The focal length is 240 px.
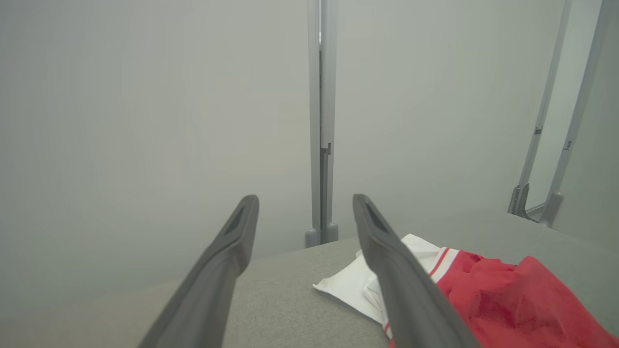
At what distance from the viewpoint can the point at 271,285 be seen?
33.2 cm

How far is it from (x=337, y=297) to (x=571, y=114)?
121.1cm

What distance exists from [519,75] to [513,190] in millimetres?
485

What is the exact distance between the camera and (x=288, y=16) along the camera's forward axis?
20.56 inches

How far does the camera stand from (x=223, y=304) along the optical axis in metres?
0.07

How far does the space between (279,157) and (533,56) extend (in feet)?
3.25

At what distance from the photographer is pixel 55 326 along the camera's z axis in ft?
0.89

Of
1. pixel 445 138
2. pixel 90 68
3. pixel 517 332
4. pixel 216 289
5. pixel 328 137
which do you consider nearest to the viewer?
pixel 216 289

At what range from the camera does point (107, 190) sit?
0.47 metres

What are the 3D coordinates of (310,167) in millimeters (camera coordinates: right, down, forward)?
(2, -49, 654)

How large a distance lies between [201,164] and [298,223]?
30.5 centimetres

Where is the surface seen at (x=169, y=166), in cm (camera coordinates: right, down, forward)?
(-30.8, -4.2, 51.0)

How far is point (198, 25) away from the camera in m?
0.46

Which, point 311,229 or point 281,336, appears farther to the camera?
point 311,229

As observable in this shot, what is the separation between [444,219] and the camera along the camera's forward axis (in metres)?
0.54

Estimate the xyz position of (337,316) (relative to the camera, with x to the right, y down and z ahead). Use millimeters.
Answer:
(33, 156, 277)

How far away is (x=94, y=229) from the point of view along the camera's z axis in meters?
0.48

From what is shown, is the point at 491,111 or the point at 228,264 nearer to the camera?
the point at 228,264

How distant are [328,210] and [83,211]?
0.58 m

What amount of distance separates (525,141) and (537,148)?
9.0 cm

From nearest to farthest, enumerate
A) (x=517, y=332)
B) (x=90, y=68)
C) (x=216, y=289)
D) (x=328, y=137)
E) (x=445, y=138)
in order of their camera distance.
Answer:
(x=216, y=289)
(x=517, y=332)
(x=90, y=68)
(x=328, y=137)
(x=445, y=138)

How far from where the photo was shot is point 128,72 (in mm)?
435

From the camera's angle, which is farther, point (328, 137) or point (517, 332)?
point (328, 137)
